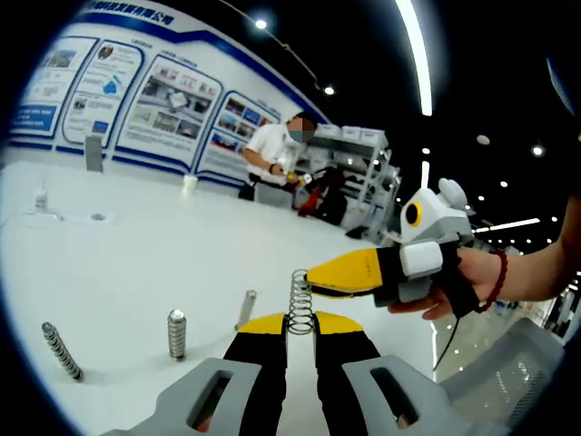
[request] If you stretched a string from pixel (413,289) straight to pixel (325,195), how long would it be?
[reply] 2.56m or so.
[request] How far away from the viewer does pixel (201,130) sit?
[reply] Pixel (201,130) sits about 1.81m away.
[request] How far away does pixel (284,197) sit from the point where this was shot?
[reply] Pixel (284,197) sits about 1.62m away.
